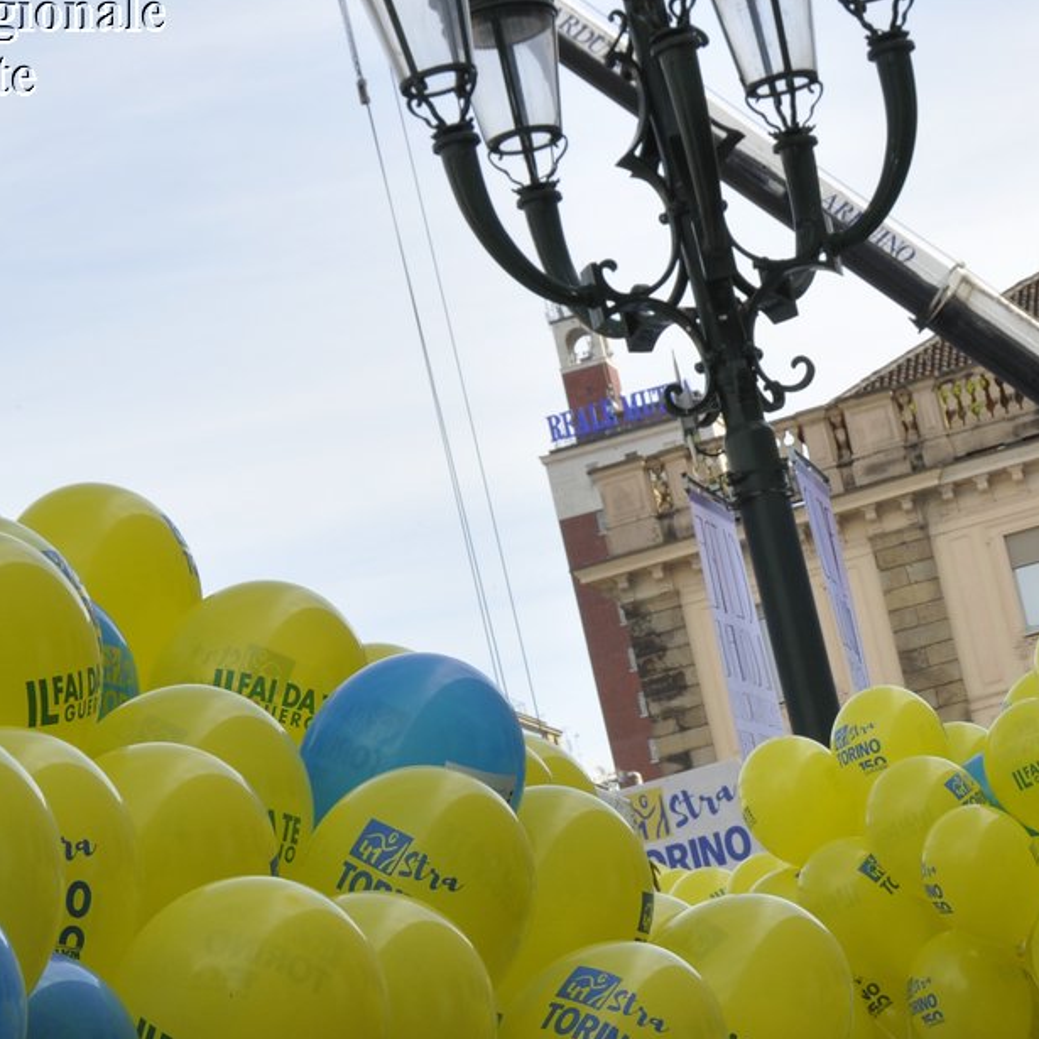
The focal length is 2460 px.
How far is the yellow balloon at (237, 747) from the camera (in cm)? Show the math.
Opposite edges: (121, 704), (307, 832)
Physical size ≈ 34.7 cm
Size in pixels = sqrt((307 - 121)^2 + (832 - 704)^2) = 226 px
Depth = focal length * physical size / size in pixels = 2460 * 34.7 / 226 = 377.7 cm
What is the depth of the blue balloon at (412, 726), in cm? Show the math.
Opposite edges: (301, 746), (525, 746)
Physical size ≈ 37.4 cm
Size in pixels = 525 - 301 = 224 px
Depth = focal length * physical size / size in pixels = 2460 * 37.4 / 224 = 410.7 cm
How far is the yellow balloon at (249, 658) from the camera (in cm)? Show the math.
Opposite edges: (189, 613), (346, 680)
Physical size ≈ 29.5 cm
Size in pixels = sqrt((346 - 189)^2 + (680 - 613)^2) = 171 px
Depth = focal length * physical size / size in pixels = 2460 * 29.5 / 171 = 424.4 cm
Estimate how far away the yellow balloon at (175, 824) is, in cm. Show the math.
Opposite edges: (107, 750), (147, 920)
Physical size ≈ 24.5 cm
Size in pixels = sqrt((147 - 107)^2 + (920 - 750)^2) = 175 px
Depth = focal length * physical size / size in pixels = 2460 * 24.5 / 175 = 344.4 cm
